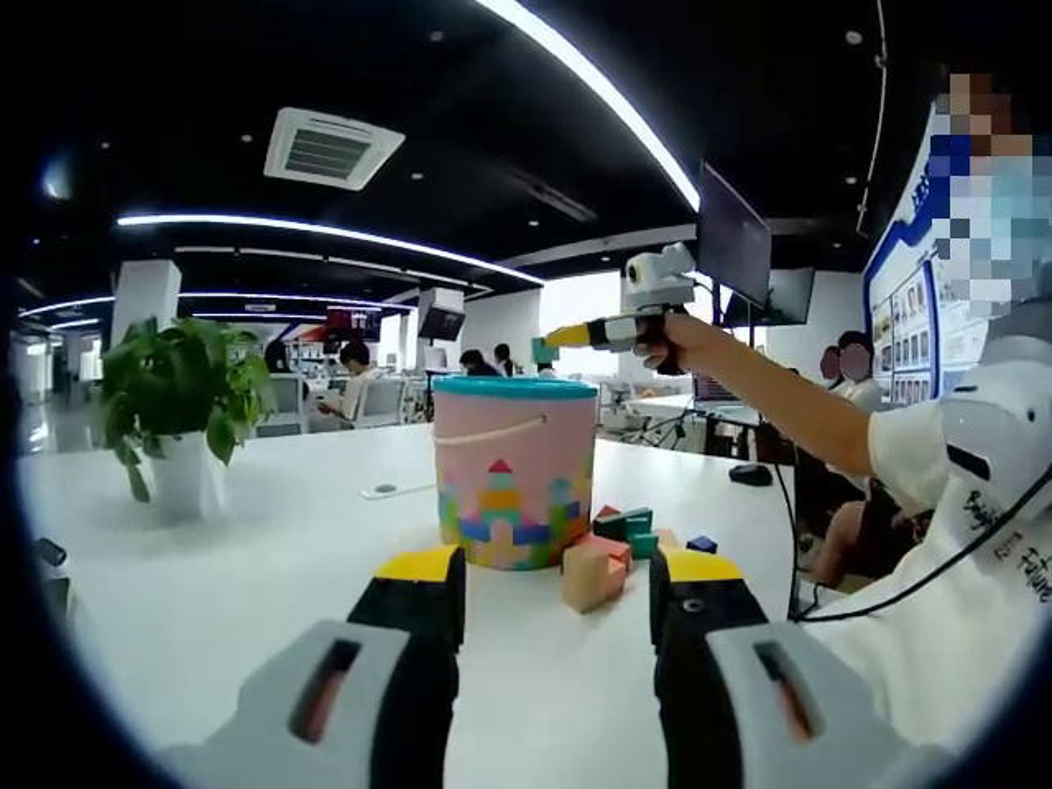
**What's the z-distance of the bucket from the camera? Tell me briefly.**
Looks like 330 millimetres.

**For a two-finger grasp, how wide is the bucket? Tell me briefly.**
168 millimetres or so.

